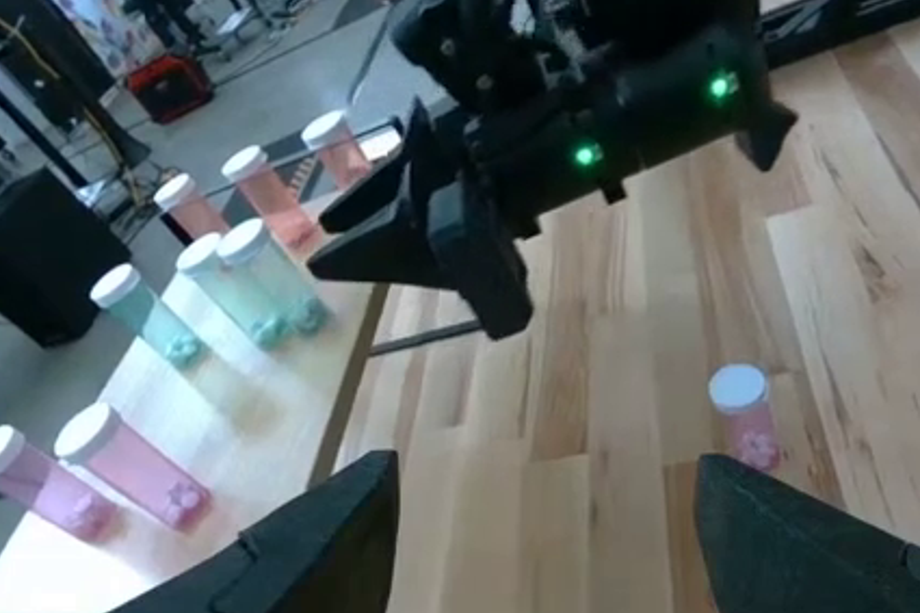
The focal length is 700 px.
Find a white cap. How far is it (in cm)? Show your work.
Position in the image: (739, 382)
Opposite edges: (710, 397), (764, 379)
Apparent size = sqrt((764 - 710)^2 + (397 - 379)^2) = 57 px
True size ≈ 2.6 cm
Distance from the camera = focal length * true size / apparent size = 700 * 2.6 / 57 = 31.9 cm
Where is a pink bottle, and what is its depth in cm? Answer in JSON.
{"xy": [3, 464], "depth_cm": 29.9}
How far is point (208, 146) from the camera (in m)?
4.104
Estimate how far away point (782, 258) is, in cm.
46.6
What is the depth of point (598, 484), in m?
0.410
